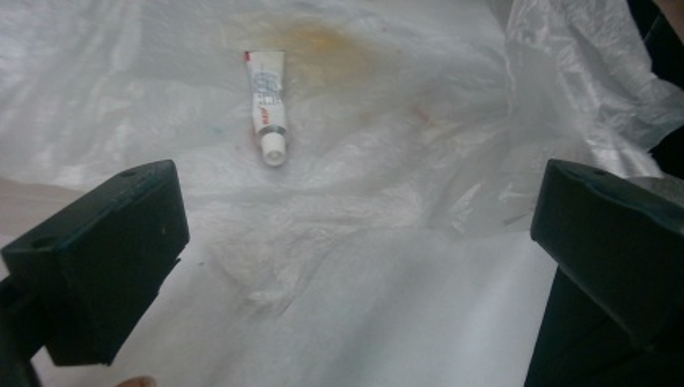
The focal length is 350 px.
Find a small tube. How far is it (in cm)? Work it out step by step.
Position in the image: (268, 105)
Edges: (252, 109), (284, 108)
Size in pixels = sqrt((284 - 252)^2 + (109 - 108)^2) = 32 px
True size ≈ 2.2 cm
Depth = focal length * true size / size in pixels = 350 * 2.2 / 32 = 24.1 cm
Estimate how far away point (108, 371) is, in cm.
14.6
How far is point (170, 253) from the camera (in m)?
0.07
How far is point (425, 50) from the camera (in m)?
0.32
